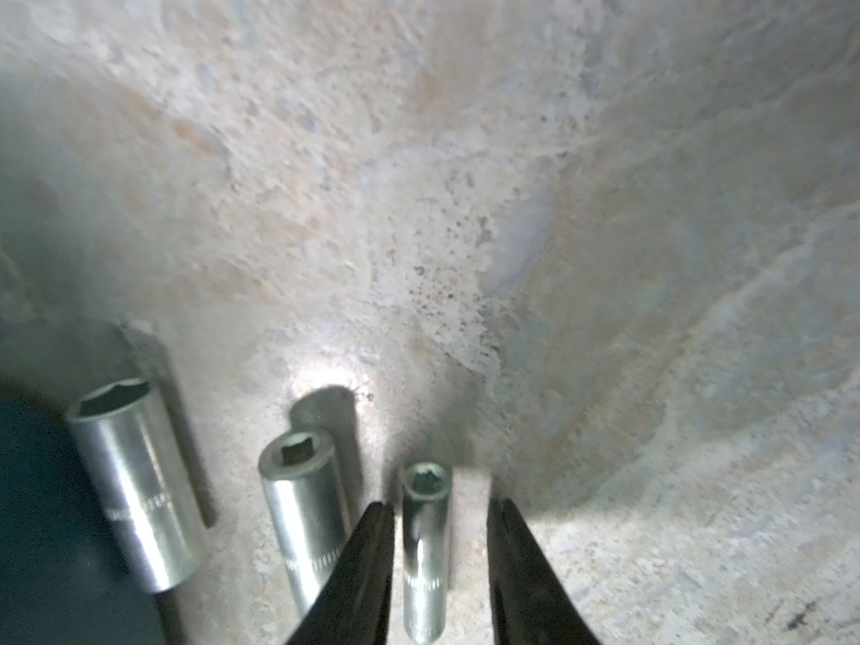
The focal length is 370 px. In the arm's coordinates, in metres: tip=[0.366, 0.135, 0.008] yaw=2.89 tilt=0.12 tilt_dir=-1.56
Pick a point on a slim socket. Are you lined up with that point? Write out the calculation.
Slim socket: at (425, 549)
Going straight down, the gripper lands at: (433, 521)
Error right in the image: about -0.001 m
Error up in the image: about 0.001 m
Image right, in the arm's axes = (cos(yaw), sin(yaw)) = (cos(2.89), sin(2.89)) = (-0.969, 0.249)
Image up, in the arm's axes = (-sin(yaw), cos(yaw)) = (-0.249, -0.969)
Move = error right * image right + error up * image up = -0.001 * (-0.969, 0.249) + 0.001 * (-0.249, -0.969) = (0.001, -0.001) m
New position = tip + move = (0.366, 0.135) + (0.001, -0.001) = (0.367, 0.134) m
Distance to move = sqrt(0.001^2 + (-0.001)^2) = 0.001 m
Lined up (within 0.02 m)? 0.001 < 0.02, so yes
